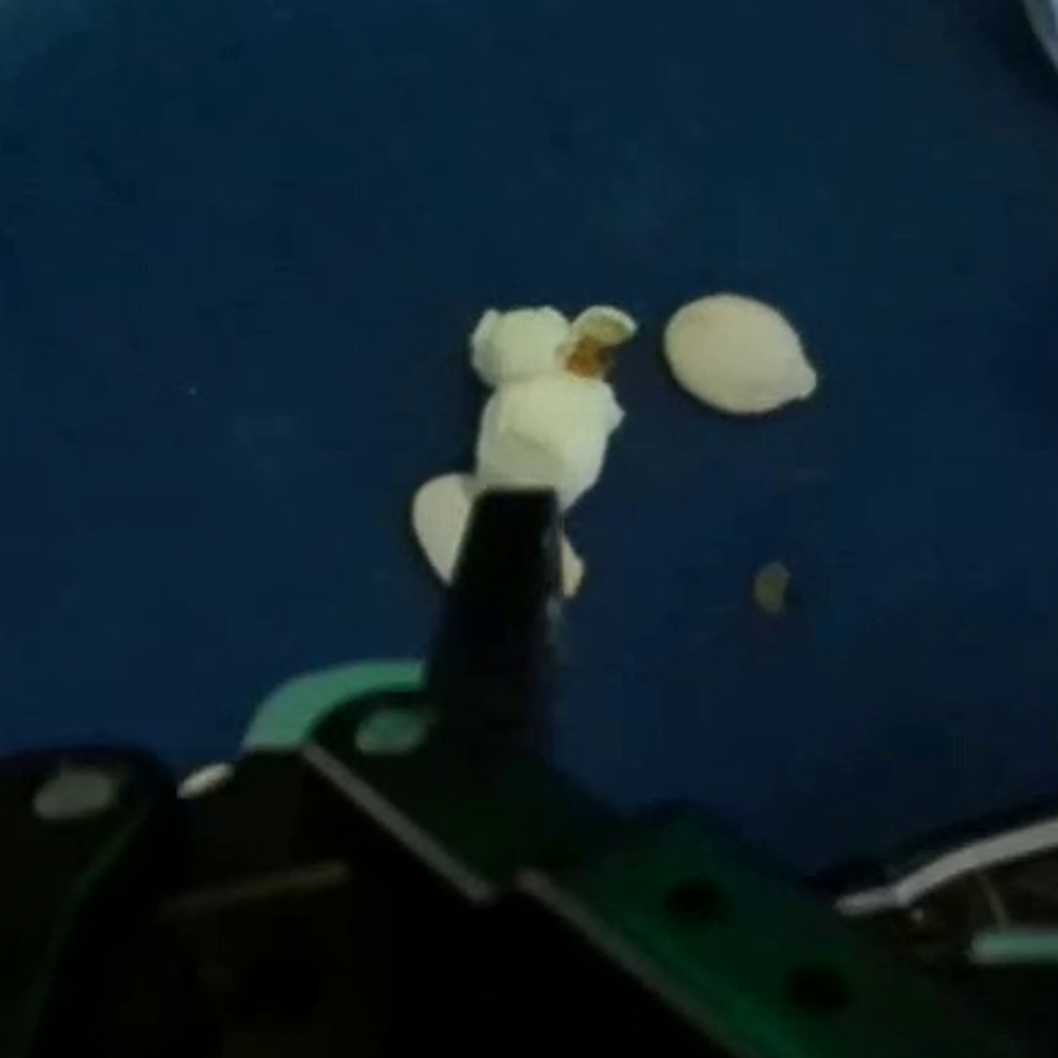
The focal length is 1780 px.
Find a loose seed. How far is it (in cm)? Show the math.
Location: (739, 354)
Edges: (676, 381), (796, 329)
Size in the image = sqrt((796 - 676)^2 + (381 - 329)^2) = 131 px
Physical size: about 1.5 cm
Distance from the camera = focal length * physical size / size in the image = 1780 * 1.5 / 131 = 20.4 cm
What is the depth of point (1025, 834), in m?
0.199
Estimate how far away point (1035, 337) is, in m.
0.209
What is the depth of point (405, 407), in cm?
20.4
